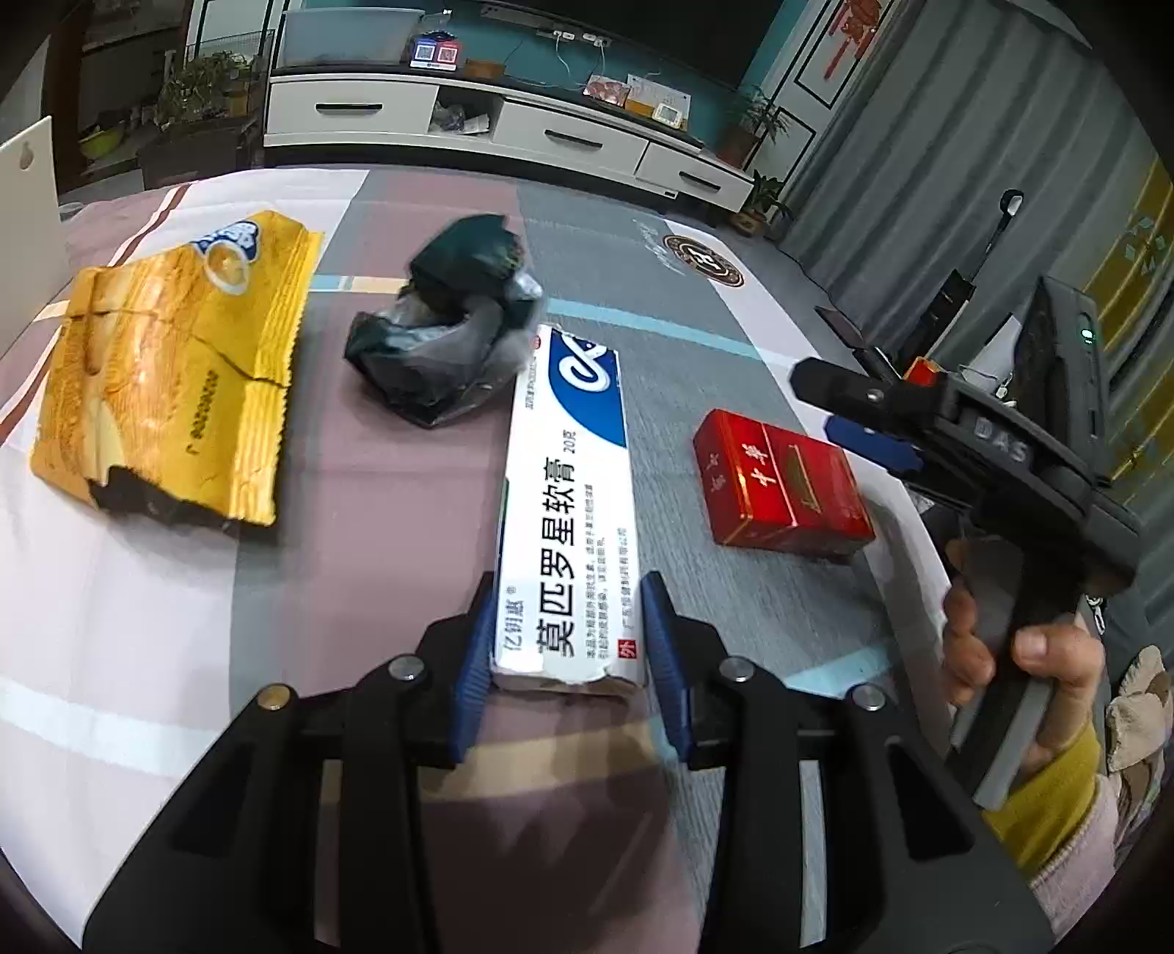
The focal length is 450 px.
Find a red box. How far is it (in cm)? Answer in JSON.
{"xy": [776, 488], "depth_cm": 17.1}
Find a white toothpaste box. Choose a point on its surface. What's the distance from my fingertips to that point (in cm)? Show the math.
Where the fingertips would meet: at (568, 590), depth ≈ 13.1 cm
White toothpaste box: at (569, 568), depth ≈ 11.7 cm
Ahead = object depth - fingertip depth = 11.7 - 13.1 = -1.4 cm
Right of the fingertips ≈ 0.0 cm
Down from the fingertips ≈ -1.0 cm
Distance = √(ahead² + right² + down²) = √((-1.4)² + 0.0² + (-1.0)²) = 1.7 cm
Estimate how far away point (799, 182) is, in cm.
193.0
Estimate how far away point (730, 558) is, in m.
0.170
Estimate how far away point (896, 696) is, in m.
0.156
